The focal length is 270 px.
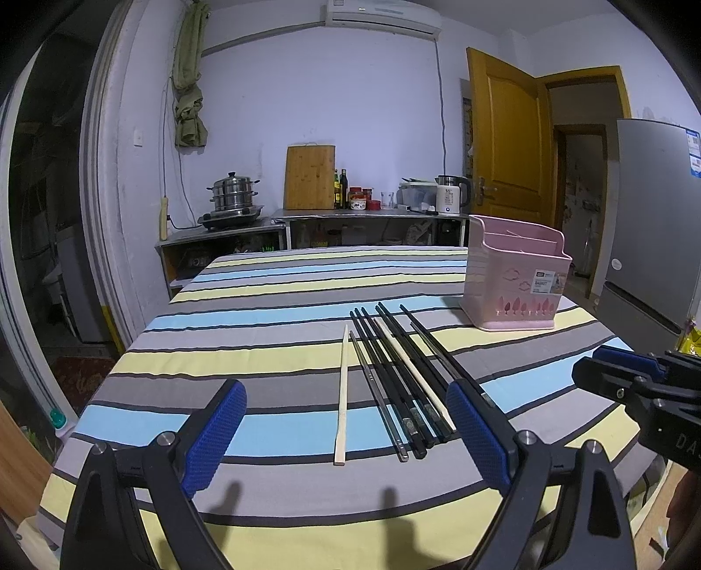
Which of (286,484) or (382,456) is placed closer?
(286,484)

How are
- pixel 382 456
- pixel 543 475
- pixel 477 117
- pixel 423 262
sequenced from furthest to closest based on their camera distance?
1. pixel 477 117
2. pixel 423 262
3. pixel 382 456
4. pixel 543 475

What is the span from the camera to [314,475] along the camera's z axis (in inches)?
6.36

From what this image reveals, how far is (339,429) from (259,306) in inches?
10.34

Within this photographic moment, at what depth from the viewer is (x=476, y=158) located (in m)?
1.369

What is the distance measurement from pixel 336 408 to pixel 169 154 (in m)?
1.762

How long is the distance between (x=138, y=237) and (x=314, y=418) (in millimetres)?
1356

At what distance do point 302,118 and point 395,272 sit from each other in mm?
1541

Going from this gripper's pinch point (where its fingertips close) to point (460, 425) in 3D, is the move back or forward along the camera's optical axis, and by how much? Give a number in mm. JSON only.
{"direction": "back", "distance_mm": 38}

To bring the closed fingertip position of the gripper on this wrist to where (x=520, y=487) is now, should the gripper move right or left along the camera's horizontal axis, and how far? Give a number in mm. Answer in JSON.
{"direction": "right", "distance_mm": 44}

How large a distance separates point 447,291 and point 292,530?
0.422 meters

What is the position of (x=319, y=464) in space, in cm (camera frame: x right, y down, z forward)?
(-2.0, 11.4, 17.0)

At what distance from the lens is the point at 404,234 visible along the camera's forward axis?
1.794 m

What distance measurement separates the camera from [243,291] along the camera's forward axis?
458mm

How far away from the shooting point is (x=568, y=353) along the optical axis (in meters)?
0.264

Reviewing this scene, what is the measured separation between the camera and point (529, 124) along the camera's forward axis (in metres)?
1.267

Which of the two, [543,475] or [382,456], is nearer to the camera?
[543,475]

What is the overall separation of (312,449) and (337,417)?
38 millimetres

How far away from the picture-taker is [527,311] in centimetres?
31.7

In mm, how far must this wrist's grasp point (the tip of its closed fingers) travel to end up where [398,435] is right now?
99

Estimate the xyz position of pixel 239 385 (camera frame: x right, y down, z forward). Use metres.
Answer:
(-0.046, 0.034, 0.105)

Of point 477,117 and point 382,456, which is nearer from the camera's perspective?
point 382,456

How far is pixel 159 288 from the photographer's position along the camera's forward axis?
1.241m

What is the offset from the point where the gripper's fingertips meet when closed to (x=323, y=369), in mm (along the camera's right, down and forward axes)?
(-25, 30, 141)

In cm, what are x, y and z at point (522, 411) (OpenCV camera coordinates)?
(16.1, 9.7, 19.5)

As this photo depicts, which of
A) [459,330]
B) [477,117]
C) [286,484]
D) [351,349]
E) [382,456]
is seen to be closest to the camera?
[286,484]

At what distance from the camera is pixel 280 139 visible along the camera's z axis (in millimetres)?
1490
